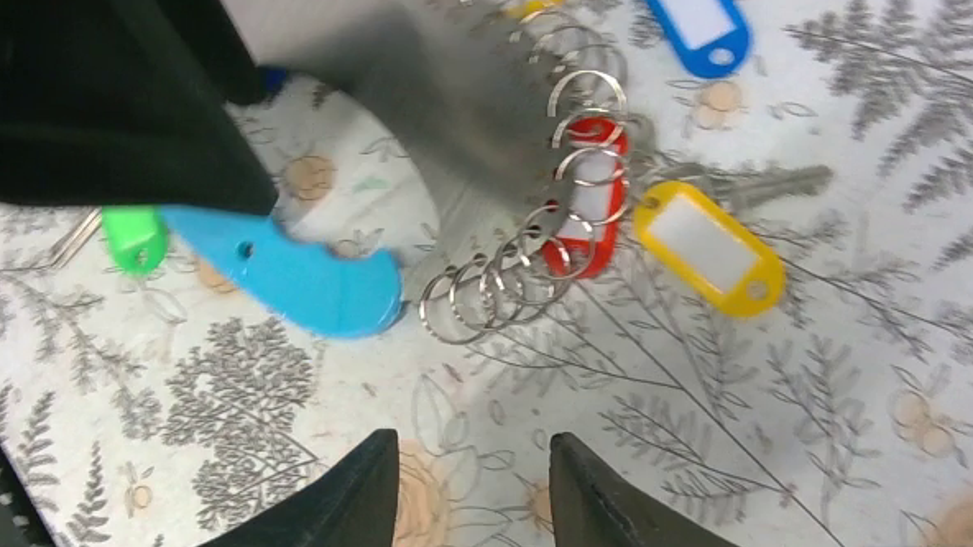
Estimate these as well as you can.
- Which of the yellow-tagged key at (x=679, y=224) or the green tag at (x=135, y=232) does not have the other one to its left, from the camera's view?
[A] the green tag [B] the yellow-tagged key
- A
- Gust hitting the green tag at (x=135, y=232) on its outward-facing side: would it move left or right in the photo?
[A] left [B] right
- B
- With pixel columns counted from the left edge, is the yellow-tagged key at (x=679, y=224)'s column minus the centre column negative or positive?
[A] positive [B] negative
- A
